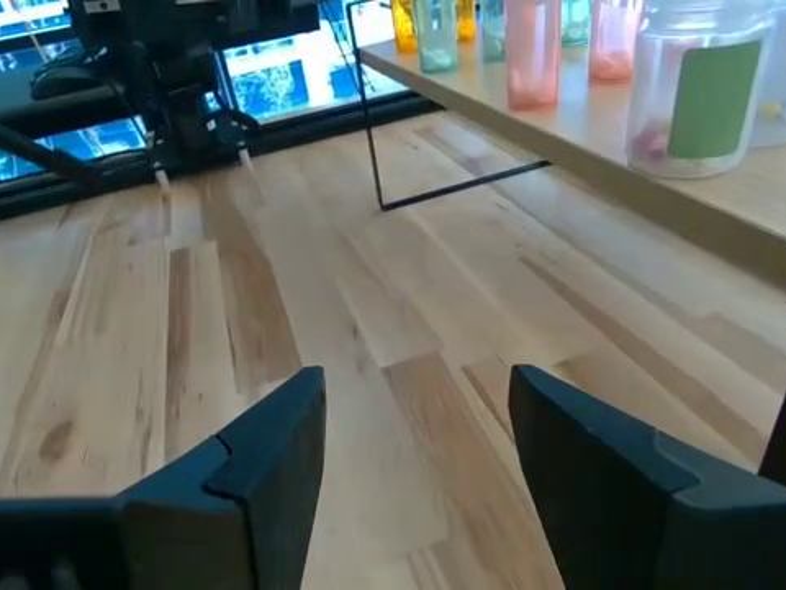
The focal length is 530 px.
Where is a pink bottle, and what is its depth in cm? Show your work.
Pixel: (523, 66)
Edge pixels: (506, 54), (559, 54)
Size in pixels = 559 - 506 = 53 px
Actual size ≈ 2.2 cm
Depth = focal length * actual size / size in pixels = 530 * 2.2 / 53 = 22.0 cm
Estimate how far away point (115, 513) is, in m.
0.035
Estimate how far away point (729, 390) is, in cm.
27.6
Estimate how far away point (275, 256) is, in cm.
46.7
